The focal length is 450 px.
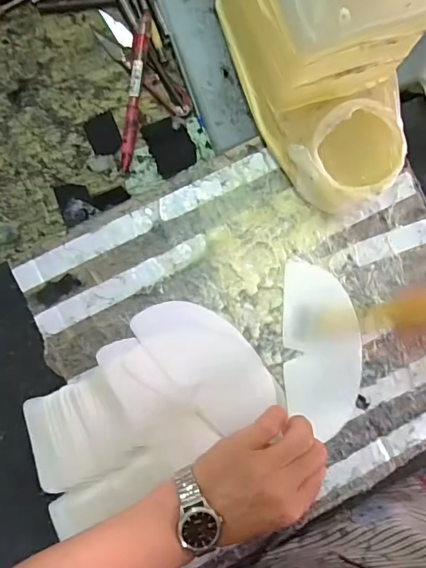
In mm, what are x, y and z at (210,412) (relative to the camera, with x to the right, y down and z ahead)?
(-2, 105, 369)

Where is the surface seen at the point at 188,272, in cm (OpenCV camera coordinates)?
(-2.1, -0.9, 37.6)

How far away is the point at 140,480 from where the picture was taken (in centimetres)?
35.3

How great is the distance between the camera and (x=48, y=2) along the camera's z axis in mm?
410

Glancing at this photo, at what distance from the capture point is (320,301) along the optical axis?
1.239 ft

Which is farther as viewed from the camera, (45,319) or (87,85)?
(87,85)

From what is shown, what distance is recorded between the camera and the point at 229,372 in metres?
0.372

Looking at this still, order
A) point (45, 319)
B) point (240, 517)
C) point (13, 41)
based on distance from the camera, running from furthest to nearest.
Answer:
point (13, 41) > point (45, 319) > point (240, 517)

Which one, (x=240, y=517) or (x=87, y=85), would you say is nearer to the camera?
(x=240, y=517)

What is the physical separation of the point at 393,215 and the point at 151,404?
25.9 centimetres

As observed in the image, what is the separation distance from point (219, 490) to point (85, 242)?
0.215 meters

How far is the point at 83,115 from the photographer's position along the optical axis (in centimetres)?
41.2

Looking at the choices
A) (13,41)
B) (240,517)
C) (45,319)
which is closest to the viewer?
(240,517)

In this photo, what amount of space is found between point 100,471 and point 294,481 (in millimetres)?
151

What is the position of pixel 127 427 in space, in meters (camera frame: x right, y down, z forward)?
(-0.067, 0.112, 0.352)

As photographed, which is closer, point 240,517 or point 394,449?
point 240,517

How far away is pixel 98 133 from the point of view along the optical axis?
41.0 cm

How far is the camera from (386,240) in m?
0.390

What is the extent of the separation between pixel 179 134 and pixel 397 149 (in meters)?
0.190

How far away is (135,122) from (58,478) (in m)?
0.303

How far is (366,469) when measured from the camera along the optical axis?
1.254 ft

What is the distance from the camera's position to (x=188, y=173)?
14.95 inches

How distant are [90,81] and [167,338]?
0.816 ft
